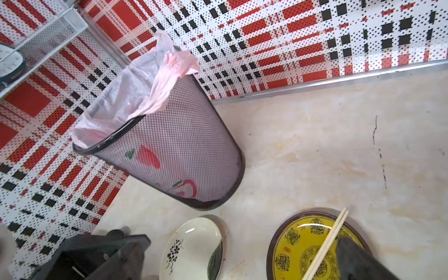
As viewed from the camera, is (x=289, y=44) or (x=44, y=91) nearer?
(x=289, y=44)

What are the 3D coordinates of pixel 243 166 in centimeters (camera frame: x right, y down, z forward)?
(4.9, 6.0, 47.9)

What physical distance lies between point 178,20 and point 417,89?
0.598 metres

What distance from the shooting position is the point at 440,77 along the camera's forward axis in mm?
357

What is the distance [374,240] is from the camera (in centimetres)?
27.1

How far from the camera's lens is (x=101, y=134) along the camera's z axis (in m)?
0.379

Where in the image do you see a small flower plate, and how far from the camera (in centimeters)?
(193, 260), 40.8 centimeters

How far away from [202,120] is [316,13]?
0.338 meters

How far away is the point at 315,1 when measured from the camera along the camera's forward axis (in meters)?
0.415

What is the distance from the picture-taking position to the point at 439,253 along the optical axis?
229 millimetres

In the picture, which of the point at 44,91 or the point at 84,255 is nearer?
the point at 84,255

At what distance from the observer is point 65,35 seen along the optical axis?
0.623 metres

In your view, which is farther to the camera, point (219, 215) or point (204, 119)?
point (219, 215)

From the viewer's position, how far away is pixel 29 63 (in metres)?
0.551

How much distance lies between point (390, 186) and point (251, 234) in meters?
0.248

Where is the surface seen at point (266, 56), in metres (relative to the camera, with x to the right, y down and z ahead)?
(0.123, -0.221, 0.561)

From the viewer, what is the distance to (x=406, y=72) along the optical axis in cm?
40.4

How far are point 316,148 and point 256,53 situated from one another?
310 mm
